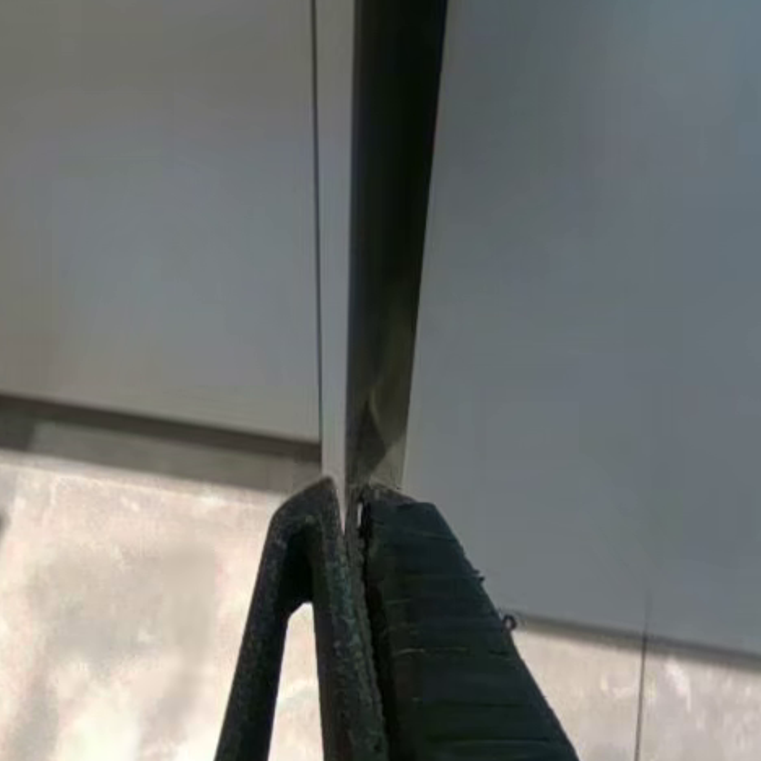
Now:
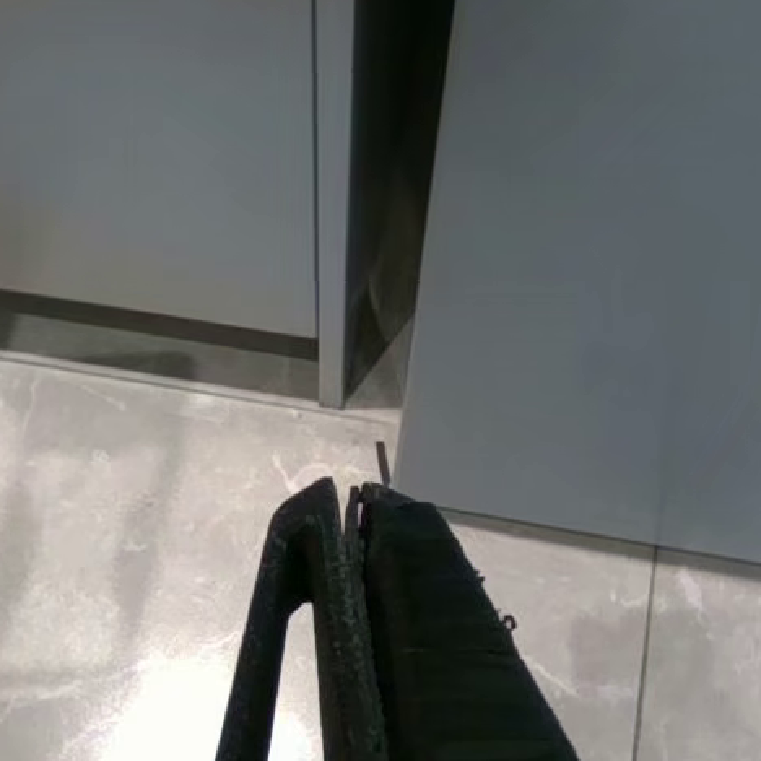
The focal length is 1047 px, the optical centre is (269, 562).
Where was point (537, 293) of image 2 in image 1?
[519, 389]
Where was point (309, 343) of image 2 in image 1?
[314, 443]
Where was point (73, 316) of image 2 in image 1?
[93, 423]
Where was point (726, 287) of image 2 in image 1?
[688, 381]
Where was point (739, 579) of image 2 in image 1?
[725, 669]
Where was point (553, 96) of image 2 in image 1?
[524, 212]
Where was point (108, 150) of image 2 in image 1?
[130, 267]
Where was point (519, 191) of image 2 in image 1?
[498, 295]
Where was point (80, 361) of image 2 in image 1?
[98, 465]
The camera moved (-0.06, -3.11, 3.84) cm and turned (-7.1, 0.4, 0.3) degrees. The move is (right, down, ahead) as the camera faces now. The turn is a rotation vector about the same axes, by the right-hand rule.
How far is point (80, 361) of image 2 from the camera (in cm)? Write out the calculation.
In image 1: (98, 465)
Lens distortion: small
Without the rotation = (98, 465) rotated by (7.1, -0.4, -0.3) degrees = (86, 333)
Shift in y = 333 - 361 = -28 px
Pixels from centre = 333 - 562 = -229 px
Depth = (focal length · move down - pixels from centre · move ahead) / shift = (1047 · (-3.11) - (-229) · 3.84) / (-28) = (-3256.17 - (-879.36)) / (-28) = -2376.81 / (-28) = 84.9 cm
